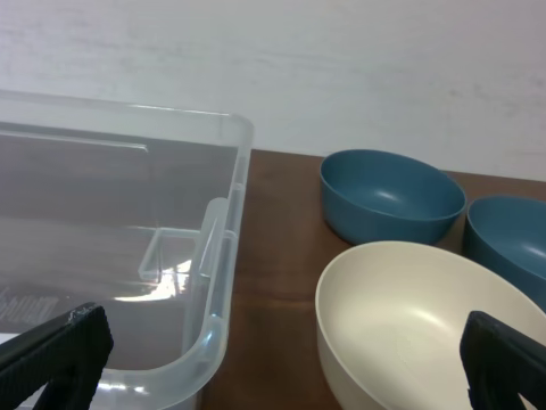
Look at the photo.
* **the container located at [82, 191] left/right of gripper:** Left.
* **forward reach from fingertips to the container located at [82, 191]:** 27.7 cm.
